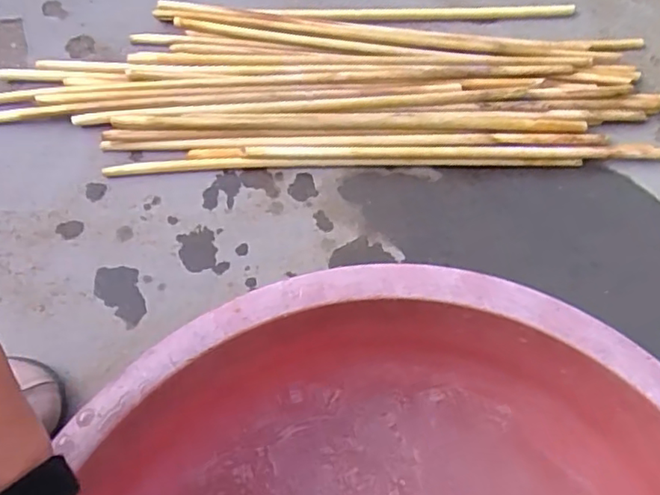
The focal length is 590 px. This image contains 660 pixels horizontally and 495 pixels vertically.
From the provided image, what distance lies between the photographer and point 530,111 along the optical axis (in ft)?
1.94

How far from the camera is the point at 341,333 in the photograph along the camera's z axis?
44.3 cm

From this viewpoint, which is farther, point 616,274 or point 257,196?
point 257,196

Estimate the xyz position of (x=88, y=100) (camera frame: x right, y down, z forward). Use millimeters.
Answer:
(-256, -156, 645)

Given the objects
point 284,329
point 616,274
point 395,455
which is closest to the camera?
point 284,329

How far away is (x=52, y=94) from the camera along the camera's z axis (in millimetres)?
654

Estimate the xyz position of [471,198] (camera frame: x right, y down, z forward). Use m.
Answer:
(0.143, -0.049, 0.594)

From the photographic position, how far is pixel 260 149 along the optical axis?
61.0 centimetres

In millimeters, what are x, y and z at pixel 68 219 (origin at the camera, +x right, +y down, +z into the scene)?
(-256, -27, 595)

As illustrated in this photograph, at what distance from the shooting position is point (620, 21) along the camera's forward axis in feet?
2.14

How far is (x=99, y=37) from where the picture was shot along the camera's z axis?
714 mm

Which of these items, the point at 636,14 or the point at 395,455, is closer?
the point at 395,455

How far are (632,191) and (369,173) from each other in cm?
26.4

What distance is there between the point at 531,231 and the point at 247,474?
1.110 ft

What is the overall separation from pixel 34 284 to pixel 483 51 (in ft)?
1.65

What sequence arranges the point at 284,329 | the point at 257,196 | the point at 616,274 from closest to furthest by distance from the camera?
1. the point at 284,329
2. the point at 616,274
3. the point at 257,196

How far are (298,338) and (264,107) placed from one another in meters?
0.29

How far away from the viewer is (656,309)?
1.732 ft

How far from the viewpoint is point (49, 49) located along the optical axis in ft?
2.33

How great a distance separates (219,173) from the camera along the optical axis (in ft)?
2.02

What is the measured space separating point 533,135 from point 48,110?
1.670 ft

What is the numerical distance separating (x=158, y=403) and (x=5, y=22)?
0.56m

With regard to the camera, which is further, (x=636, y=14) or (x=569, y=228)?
(x=636, y=14)
